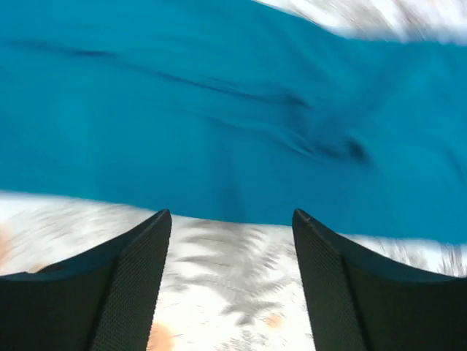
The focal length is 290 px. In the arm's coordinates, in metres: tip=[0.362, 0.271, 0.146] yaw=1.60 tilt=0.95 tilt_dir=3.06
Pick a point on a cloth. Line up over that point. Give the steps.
Cloth: pixel (232, 111)
Where the gripper would land: (213, 208)
Offset right in the image ≈ 0.018 m
Offset up in the image ≈ 0.095 m
Image right, in the arm's axes = (cos(yaw), sin(yaw)) = (cos(1.60), sin(1.60)) = (-0.029, 1.000)
Image up, in the arm's axes = (-sin(yaw), cos(yaw)) = (-1.000, -0.029)
Move = offset right · image right + offset up · image up = 0.018 · (-0.029, 1.000) + 0.095 · (-1.000, -0.029) = (-0.096, 0.015) m
Goal = tip + move = (0.362, 0.271) + (-0.096, 0.015) = (0.266, 0.286) m
Distance to move = √((-0.096)² + 0.015²) = 0.097 m
Lined up before moving (within 0.02 m)? 0.097 ≥ 0.02, so no
